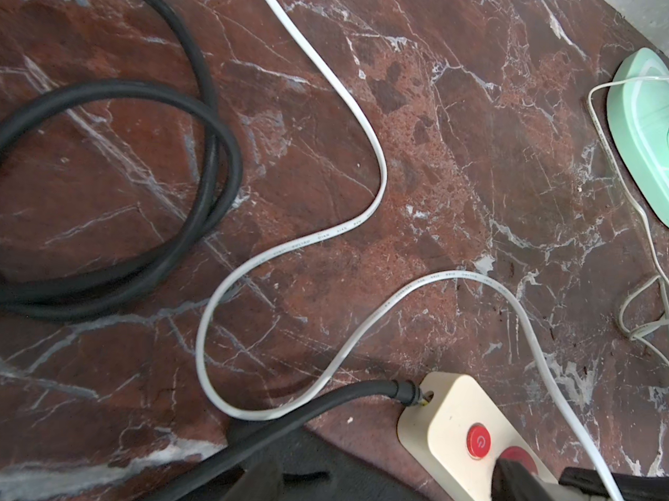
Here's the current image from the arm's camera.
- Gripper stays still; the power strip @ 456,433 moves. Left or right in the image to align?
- left
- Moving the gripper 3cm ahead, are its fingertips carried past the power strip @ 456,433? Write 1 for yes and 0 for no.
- 0
